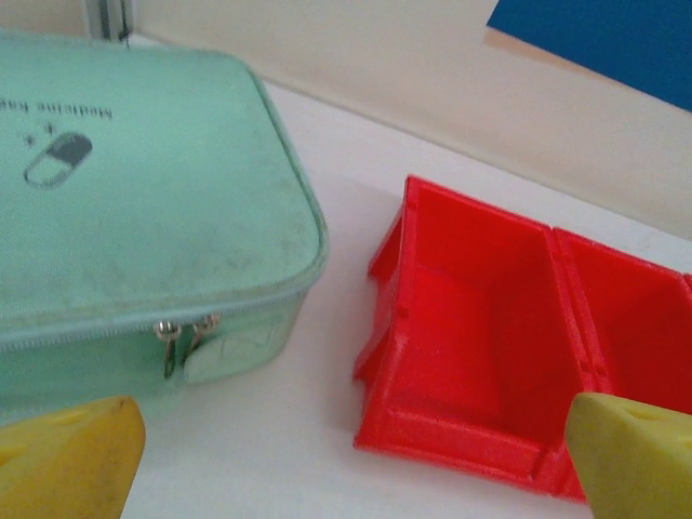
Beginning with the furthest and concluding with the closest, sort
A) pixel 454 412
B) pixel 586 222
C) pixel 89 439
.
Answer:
1. pixel 586 222
2. pixel 454 412
3. pixel 89 439

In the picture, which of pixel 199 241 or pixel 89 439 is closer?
pixel 89 439

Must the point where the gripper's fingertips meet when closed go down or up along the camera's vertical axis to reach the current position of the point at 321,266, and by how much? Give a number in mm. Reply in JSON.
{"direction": "up", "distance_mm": 31}

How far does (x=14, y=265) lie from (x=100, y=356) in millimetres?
50

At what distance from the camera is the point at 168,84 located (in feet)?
0.907

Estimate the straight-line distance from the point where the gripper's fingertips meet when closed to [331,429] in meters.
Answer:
0.175

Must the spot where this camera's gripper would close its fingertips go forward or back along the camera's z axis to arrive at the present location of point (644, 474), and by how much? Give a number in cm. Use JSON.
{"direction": "back", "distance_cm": 2.3}

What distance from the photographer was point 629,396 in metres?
0.337

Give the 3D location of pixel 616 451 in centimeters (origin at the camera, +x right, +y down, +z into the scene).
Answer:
(5.0, 3.6, 7.8)

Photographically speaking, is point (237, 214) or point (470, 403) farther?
point (470, 403)

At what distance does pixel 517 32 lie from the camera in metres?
0.442

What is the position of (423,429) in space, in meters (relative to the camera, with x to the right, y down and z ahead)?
(0.041, 0.092, 0.228)

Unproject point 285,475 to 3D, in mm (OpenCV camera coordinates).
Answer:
(-33, 118, 231)

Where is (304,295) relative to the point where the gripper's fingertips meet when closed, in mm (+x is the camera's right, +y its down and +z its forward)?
(-24, -15, 135)

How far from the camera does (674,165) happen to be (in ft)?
1.686

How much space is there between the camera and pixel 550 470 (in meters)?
0.236

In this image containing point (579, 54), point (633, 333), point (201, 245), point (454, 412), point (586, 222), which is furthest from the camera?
point (586, 222)

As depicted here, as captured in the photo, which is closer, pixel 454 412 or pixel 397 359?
pixel 397 359

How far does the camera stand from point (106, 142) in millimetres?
230

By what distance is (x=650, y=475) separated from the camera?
6.9 cm

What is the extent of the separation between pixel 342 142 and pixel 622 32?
30.5 cm

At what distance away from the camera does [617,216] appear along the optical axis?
1.755ft

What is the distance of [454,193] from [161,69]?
0.723ft

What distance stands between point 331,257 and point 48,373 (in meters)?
0.210

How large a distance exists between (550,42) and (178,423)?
1.610ft

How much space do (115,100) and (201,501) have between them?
230mm

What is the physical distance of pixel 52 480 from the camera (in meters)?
0.068
